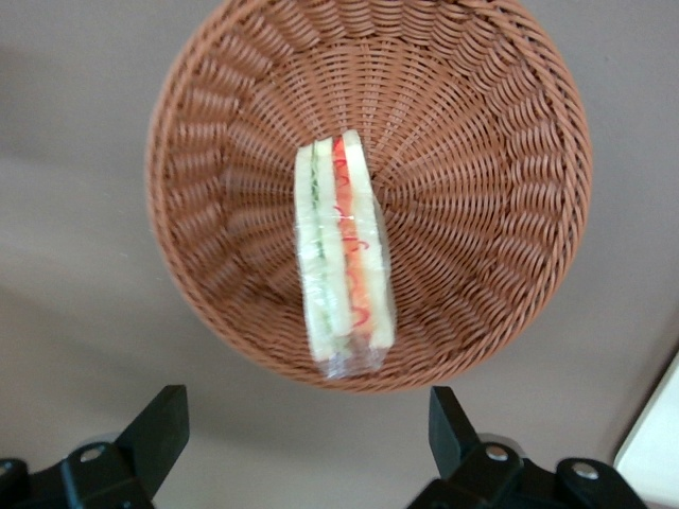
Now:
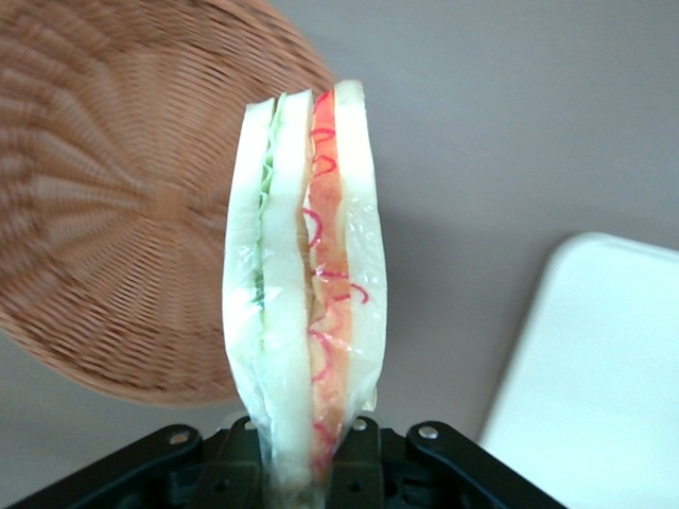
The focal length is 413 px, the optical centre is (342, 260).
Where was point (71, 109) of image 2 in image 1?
[267, 103]
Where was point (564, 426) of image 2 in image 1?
out of view
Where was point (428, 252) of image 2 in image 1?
[602, 250]
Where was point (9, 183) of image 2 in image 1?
[207, 176]
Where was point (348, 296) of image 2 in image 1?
moved
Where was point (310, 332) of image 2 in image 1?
moved
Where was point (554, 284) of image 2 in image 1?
out of view
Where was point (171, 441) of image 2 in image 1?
on the gripper
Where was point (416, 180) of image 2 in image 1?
[602, 179]
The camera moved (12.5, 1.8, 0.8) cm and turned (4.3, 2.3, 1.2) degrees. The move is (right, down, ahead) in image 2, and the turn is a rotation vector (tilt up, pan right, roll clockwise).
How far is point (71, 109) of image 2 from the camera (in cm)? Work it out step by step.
Same point in image 1: (267, 103)
Lens distortion: small
Without the rotation = (267, 103) rotated by (-4.3, -2.3, -1.2) degrees = (249, 138)
Parallax in x = 249 − 71 = 178 px
Pixels from centre = 249 − 342 = -93 px
Depth = (focal length × move right − pixels from centre × move ahead) ÷ parallax = (413 × 12.5 − (-93) × 0.8) ÷ 178 = (5162.5 − (-74.4)) ÷ 178 = 5236.9 ÷ 178 = 29.4 cm
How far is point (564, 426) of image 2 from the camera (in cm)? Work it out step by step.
Same point in image 1: out of view, so can't triangulate
Depth by eye ≈ 35.8 cm
